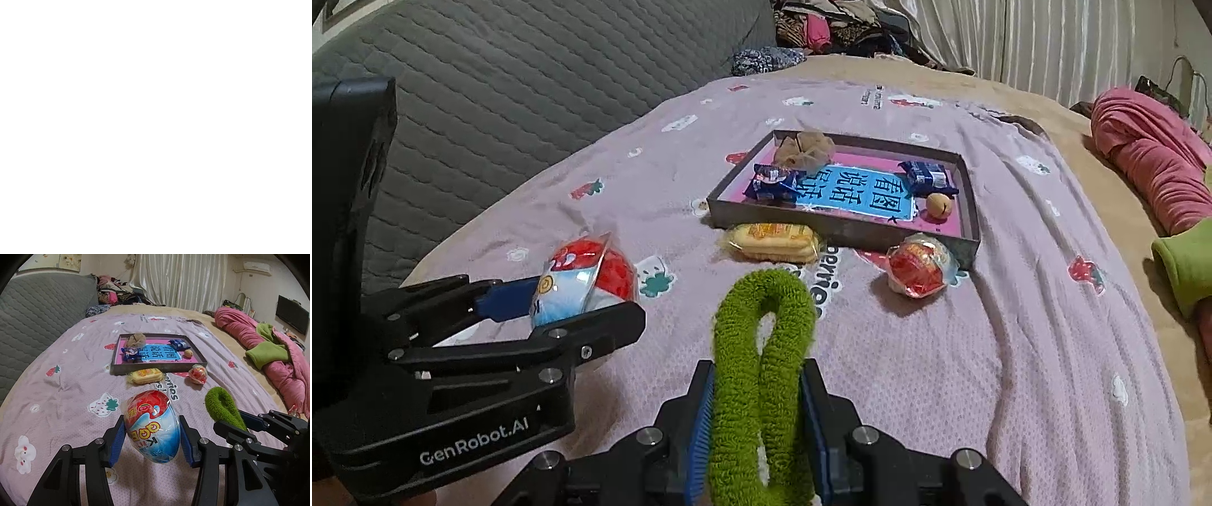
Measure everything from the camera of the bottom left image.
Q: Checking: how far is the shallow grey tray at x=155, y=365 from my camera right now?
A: It's about 0.342 meters away.
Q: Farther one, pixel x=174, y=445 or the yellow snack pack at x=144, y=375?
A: The yellow snack pack at x=144, y=375.
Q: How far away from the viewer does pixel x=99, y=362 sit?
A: Roughly 0.363 meters from the viewpoint.
